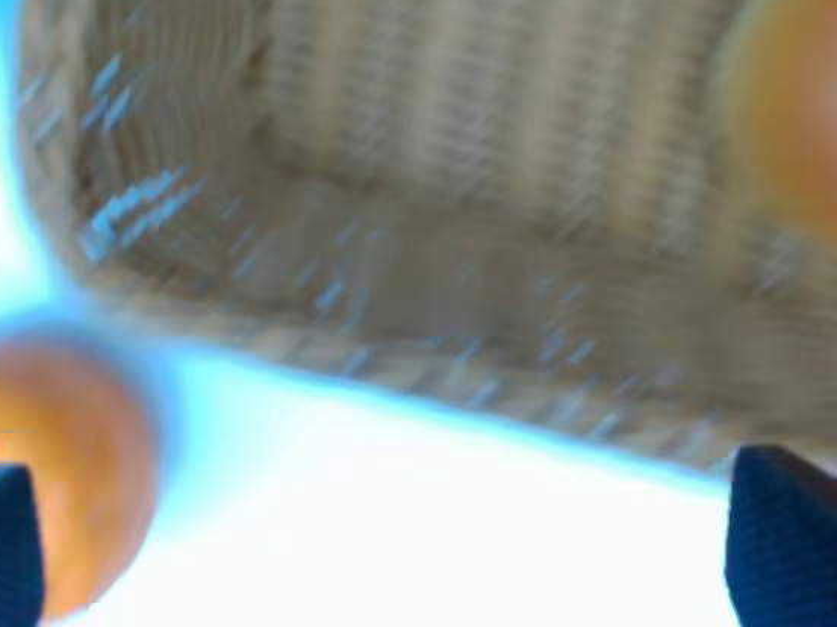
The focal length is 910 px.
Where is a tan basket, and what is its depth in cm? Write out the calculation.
Pixel: (474, 173)
Endpoints: (24, 187), (742, 187)
Apparent size = 742 − 24 = 718 px
Real size ≈ 16.4 cm
Distance = focal length × real size ÷ apparent size = 910 × 16.4 ÷ 718 = 20.8 cm
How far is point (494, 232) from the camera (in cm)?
22.5
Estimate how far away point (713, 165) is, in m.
0.222
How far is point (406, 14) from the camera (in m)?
0.220
